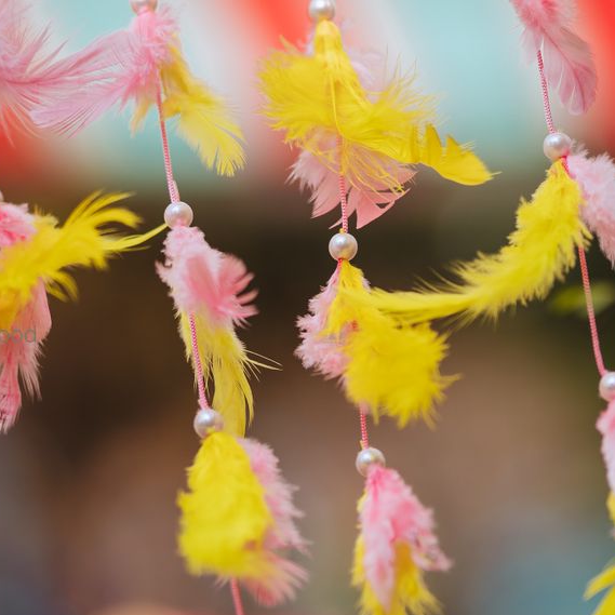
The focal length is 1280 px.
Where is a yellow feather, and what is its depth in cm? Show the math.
Location: (356, 116)
Edges: (263, 66), (485, 181)
Size in the image = sqrt((485 - 263)^2 + (181 - 66)^2) = 250 px
Real size ≈ 7.3 cm
Distance = focal length * real size / size in the image = 1280 * 7.3 / 250 = 37.4 cm
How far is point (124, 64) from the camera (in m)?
0.387
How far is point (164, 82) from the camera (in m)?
0.396
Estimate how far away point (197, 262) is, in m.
0.379
